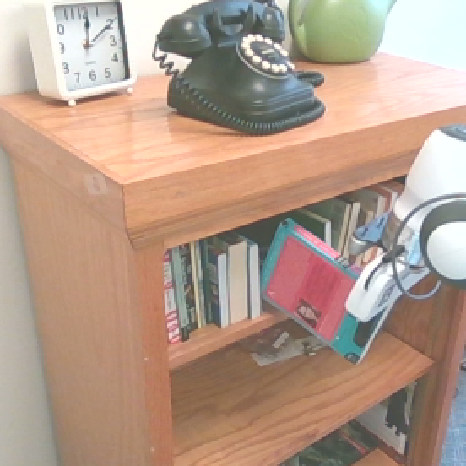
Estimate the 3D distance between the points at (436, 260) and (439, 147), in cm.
14.6
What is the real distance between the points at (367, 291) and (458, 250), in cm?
16.6
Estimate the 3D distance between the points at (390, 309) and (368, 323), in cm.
3.8
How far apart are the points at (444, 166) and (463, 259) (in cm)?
13.4
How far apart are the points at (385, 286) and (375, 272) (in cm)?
2.6
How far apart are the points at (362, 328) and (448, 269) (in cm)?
27.3
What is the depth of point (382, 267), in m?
0.842
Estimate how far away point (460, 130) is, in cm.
80.6
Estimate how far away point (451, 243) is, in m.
0.719
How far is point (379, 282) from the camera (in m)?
0.845
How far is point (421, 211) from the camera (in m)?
0.836
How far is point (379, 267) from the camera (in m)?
0.833
